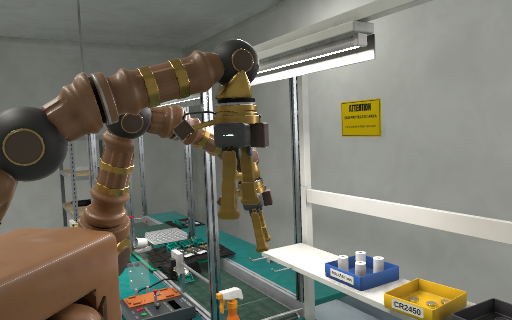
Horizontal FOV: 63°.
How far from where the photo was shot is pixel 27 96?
5.116m

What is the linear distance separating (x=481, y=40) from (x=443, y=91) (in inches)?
14.18

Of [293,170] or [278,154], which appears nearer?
[293,170]

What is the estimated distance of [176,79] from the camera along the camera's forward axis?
0.568 m

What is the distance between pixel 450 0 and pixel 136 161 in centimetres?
444.1

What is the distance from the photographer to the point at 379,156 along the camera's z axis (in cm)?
311.8

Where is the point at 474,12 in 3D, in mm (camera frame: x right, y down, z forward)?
(1257, -849, 2424)

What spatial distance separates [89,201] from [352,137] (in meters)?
2.738

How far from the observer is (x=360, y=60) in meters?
0.909

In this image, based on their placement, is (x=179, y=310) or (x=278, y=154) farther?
(x=278, y=154)

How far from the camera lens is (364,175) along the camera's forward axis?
3.263 meters

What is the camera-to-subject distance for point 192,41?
5.662 m

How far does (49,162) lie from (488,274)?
261.9 centimetres

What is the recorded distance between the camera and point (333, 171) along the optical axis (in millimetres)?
3569

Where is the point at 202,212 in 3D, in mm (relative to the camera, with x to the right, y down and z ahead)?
(-770, 756, 6066)

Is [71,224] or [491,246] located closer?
[491,246]

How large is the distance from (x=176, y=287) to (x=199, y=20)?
11.109 feet

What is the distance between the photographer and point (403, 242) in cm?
298.4

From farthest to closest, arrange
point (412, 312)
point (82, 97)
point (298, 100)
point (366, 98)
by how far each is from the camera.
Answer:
point (366, 98) > point (298, 100) > point (412, 312) > point (82, 97)

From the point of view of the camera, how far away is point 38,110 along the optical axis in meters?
0.518

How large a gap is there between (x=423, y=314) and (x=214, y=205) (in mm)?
834

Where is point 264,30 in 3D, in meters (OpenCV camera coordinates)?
(0.087, -1.330, 4.327)

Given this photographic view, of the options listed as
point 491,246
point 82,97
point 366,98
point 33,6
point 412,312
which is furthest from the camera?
point 33,6
